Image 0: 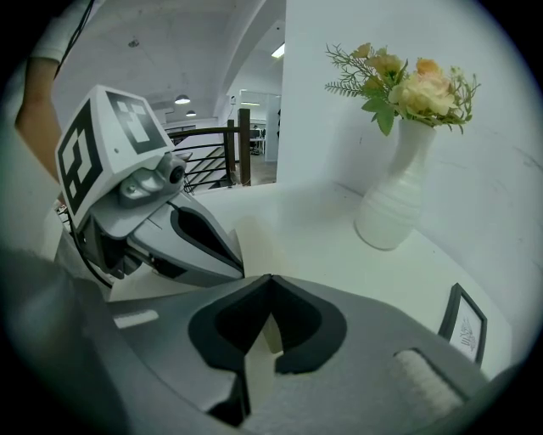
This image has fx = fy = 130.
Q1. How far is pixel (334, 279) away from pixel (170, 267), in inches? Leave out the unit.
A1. 6.7

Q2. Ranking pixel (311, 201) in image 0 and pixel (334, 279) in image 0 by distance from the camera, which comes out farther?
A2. pixel (311, 201) in image 0

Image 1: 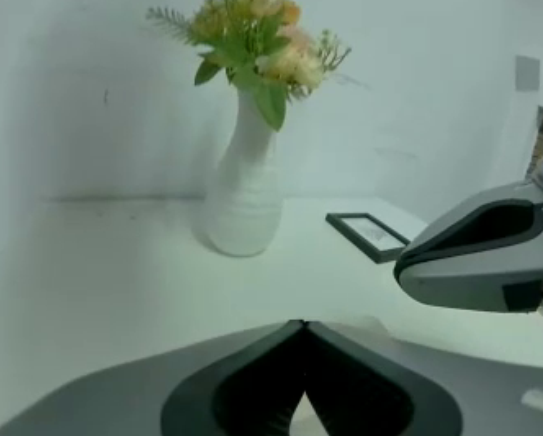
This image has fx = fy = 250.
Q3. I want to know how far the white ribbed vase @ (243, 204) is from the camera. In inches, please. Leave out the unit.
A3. 10.7

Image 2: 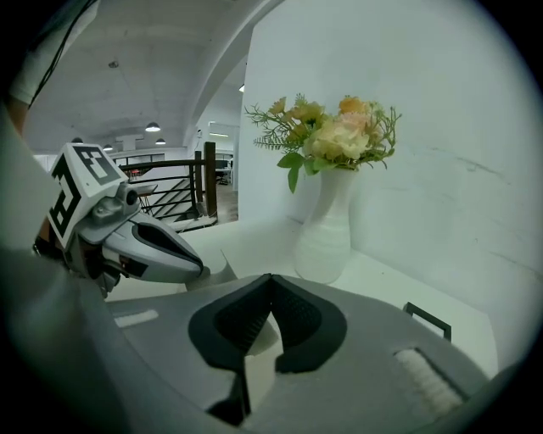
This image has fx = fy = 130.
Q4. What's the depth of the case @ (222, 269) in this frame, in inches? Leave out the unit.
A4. 9.1

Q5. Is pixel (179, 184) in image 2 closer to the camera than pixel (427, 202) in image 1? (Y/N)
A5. N.

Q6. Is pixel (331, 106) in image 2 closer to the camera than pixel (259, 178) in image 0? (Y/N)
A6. Y.

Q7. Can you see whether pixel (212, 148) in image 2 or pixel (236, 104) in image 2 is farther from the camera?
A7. pixel (236, 104) in image 2

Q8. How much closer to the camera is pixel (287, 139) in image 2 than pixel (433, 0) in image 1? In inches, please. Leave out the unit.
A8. 12.2

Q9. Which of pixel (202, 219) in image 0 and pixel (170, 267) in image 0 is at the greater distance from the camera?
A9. pixel (202, 219) in image 0

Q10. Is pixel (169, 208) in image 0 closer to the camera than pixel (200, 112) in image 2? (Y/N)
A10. Y.

